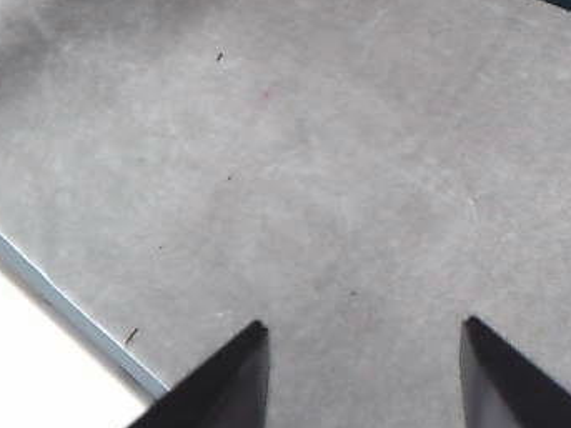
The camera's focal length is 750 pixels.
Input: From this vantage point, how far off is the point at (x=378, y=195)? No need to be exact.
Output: 35 centimeters
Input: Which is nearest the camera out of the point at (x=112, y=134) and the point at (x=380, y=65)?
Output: the point at (x=380, y=65)
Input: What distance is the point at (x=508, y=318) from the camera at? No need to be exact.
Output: 31 centimeters
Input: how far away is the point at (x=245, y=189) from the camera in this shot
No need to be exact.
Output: 39 centimeters
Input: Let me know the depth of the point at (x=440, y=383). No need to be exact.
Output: 31 centimeters
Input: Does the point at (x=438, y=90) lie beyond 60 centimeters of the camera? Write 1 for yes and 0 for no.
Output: 0
